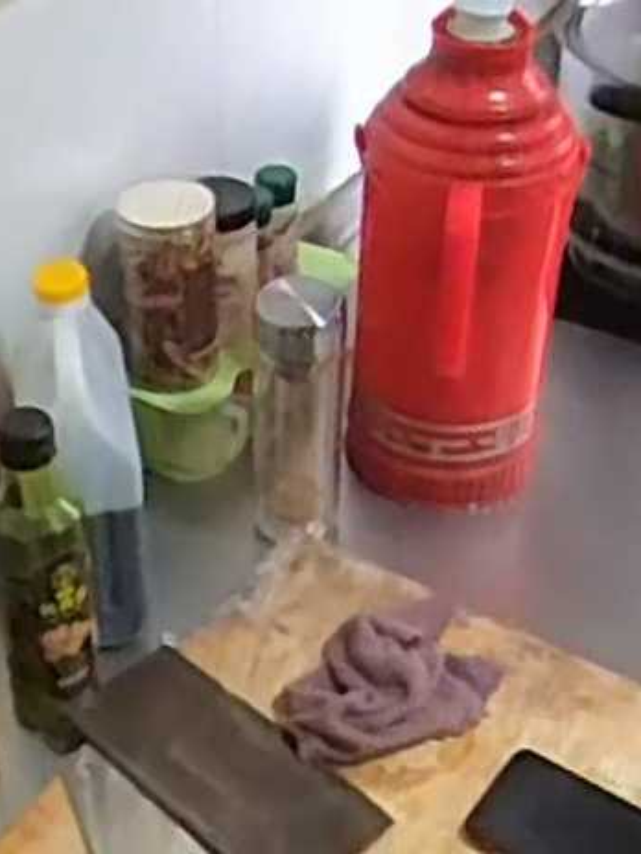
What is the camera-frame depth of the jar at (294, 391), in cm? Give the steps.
Edges: (302, 273), (296, 530)
Real span across the view ≈ 18.0 cm
Span in pixels = √((302 - 296)² + (530 - 273)²) = 257 px
Focal length ≈ 1380 px
Distance from the camera = focal length · real span / span in pixels = 1380 · 18.0 / 257 = 96.7 cm
